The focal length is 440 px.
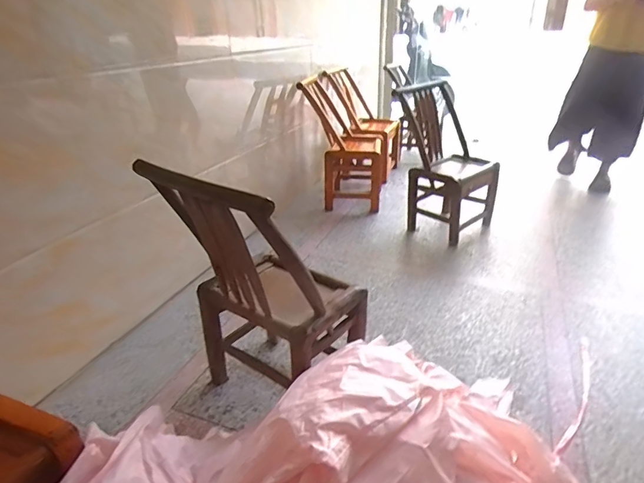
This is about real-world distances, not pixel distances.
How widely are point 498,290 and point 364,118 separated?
1436 mm

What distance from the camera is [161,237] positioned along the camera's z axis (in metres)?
1.406

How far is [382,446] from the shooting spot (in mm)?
721

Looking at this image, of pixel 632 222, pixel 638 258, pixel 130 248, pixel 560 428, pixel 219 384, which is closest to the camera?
pixel 560 428

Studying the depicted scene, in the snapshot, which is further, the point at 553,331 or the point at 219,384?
the point at 553,331

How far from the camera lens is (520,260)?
175.3cm

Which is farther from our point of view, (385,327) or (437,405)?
(385,327)

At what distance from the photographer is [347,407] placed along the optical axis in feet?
2.433

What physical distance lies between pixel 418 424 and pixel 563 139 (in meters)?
2.242

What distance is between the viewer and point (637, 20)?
77.06 inches

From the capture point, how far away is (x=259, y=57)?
5.977 feet

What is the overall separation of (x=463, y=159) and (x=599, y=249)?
26.29 inches

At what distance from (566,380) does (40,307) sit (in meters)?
1.363

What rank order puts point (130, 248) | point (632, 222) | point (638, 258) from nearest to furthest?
point (130, 248) → point (638, 258) → point (632, 222)

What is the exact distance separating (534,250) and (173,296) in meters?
1.430

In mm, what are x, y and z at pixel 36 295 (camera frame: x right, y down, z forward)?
(-674, 128, 1032)

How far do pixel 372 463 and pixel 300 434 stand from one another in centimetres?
12.7

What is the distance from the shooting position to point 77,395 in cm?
114.9

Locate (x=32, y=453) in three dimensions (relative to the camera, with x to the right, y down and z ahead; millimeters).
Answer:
(-438, 320, 662)

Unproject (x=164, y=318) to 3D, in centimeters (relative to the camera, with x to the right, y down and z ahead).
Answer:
(-50.0, 24.6, 139.0)

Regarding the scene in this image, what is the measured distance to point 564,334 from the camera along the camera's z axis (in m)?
1.357

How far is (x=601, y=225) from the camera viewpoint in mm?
2029

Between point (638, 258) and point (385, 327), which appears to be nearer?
point (385, 327)
